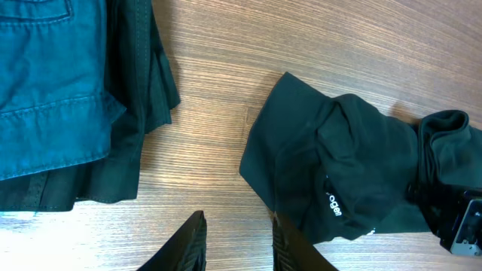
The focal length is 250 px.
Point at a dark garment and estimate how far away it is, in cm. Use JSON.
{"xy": [335, 157], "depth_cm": 29.9}
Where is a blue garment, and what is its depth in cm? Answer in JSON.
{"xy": [59, 109], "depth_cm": 14.9}
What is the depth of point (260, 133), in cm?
29.1
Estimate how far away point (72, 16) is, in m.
0.153
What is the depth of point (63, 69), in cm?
15.1
